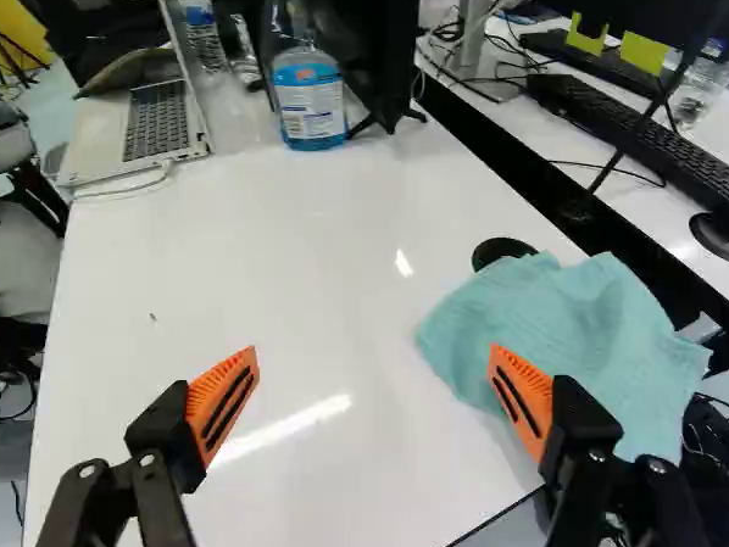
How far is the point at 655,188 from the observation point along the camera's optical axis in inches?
16.13

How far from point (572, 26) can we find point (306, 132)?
0.499 metres

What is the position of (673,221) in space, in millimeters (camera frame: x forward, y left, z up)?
(370, -411, 70)

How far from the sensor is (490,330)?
26.2 centimetres

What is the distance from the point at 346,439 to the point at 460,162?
0.424 meters

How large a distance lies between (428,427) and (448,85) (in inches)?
25.39

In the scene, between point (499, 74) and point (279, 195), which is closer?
point (279, 195)

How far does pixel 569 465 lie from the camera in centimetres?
10.0

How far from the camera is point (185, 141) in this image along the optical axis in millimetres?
491

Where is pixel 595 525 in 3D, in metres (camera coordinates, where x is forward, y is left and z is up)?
(0.077, -0.068, -0.074)

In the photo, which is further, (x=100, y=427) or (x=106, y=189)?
(x=106, y=189)

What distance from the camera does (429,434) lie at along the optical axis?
0.779ft

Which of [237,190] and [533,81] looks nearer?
[237,190]

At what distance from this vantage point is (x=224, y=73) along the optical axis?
0.683 meters

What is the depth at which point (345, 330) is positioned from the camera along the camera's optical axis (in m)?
0.298

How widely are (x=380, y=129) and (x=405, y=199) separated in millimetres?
189

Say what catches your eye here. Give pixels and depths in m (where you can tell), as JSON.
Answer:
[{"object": "open laptop", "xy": [155, 119], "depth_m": 0.532}, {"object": "clear spray bottle", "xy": [309, 101]}, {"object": "white table", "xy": [277, 254], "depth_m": 0.362}, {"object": "pale green towel", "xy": [571, 339]}]

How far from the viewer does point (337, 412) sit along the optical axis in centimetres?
25.1
